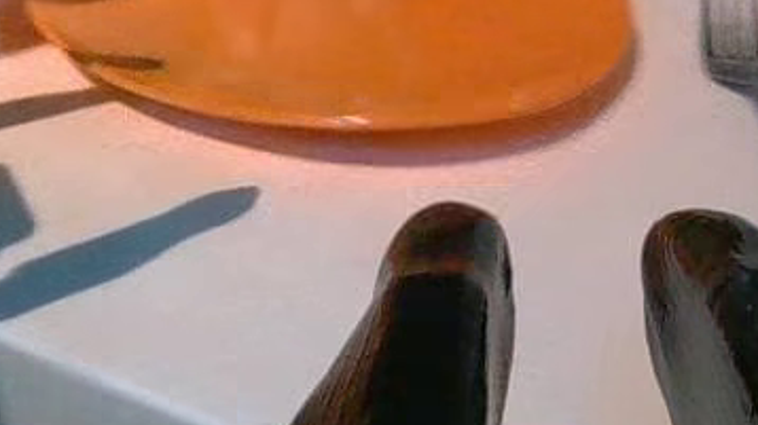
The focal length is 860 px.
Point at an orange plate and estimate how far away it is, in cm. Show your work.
Position in the image: (500, 49)
Edges: (47, 37), (628, 8)
Size in pixels = √((628 − 47)² + (37 − 8)²) = 582 px
Actual size ≈ 21.0 cm
Distance = focal length × actual size / size in pixels = 860 × 21.0 / 582 = 31.0 cm
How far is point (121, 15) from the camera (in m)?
0.324
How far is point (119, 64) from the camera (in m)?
0.286
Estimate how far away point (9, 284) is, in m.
0.202
